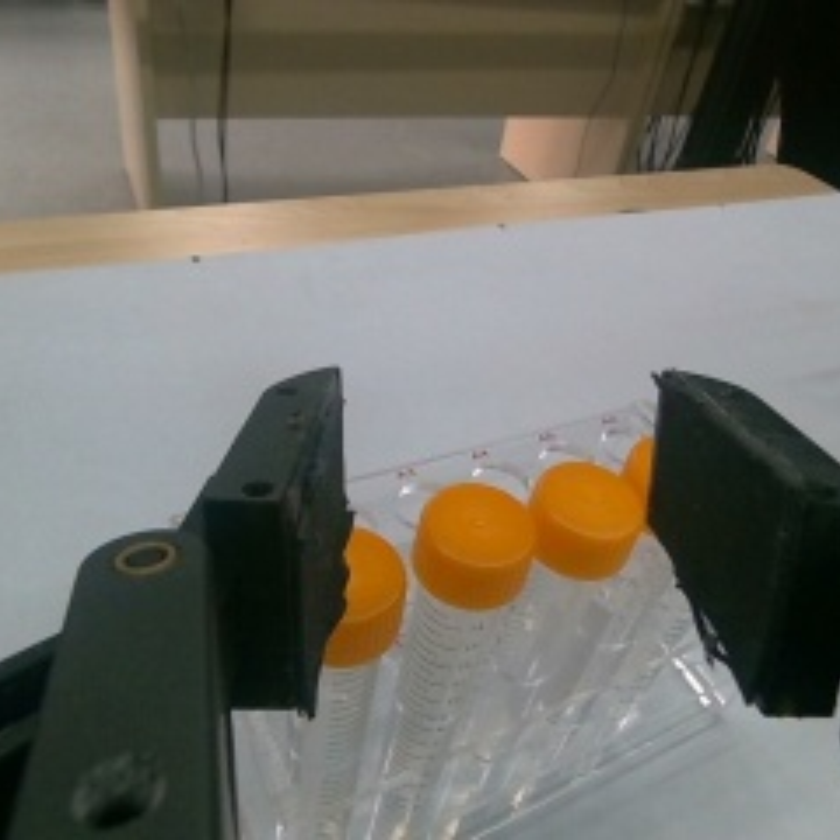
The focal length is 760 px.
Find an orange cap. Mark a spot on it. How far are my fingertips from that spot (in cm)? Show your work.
Where the fingertips would meet: at (490, 433), depth ~ 11.2 cm
Orange cap: at (470, 547), depth ~ 12.8 cm
Forward = object depth - fingertip depth = 12.8 - 11.2 = 1.6 cm
Right of the fingertips ~ -0.2 cm
Down from the fingertips ~ 1.9 cm
Straight-line distance = sqrt(forward**2 + right**2 + down**2) = sqrt(1.6**2 + (-0.2)**2 + 1.9**2) = 2.5 cm
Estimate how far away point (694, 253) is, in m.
0.511
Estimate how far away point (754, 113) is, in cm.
153.2
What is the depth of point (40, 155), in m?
2.076
